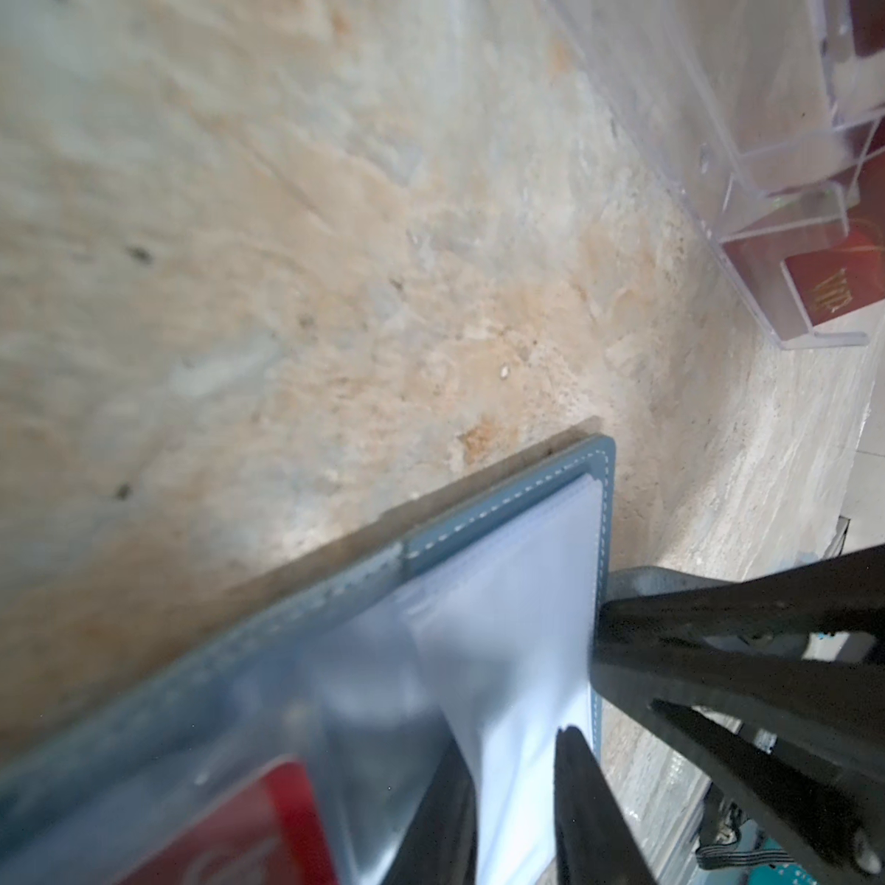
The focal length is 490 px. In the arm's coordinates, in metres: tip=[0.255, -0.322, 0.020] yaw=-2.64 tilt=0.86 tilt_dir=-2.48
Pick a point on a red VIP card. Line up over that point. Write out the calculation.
Red VIP card: pixel (257, 840)
Going straight down, the gripper lands at: (461, 720)
Gap right in the picture ~ -0.041 m
Gap up in the picture ~ 0.015 m (measured in the arm's xy plane; from this camera angle, the point appears below the landing spot)
Picture right, in the arm's axes = (cos(yaw), sin(yaw)) = (cos(-2.64), sin(-2.64)) = (-0.877, -0.481)
Picture up, in the arm's axes = (-sin(yaw), cos(yaw)) = (0.481, -0.877)
Move = gap right * picture right + gap up * picture up = -0.041 * (-0.877, -0.481) + 0.015 * (0.481, -0.877) = (0.043, 0.007) m
New position = tip + move = (0.255, -0.322) + (0.043, 0.007) = (0.298, -0.315) m
Length of the move = sqrt(0.043**2 + 0.007**2) = 0.044 m
Lined up before moving (within 0.02 m)? 0.044 >= 0.02, so no
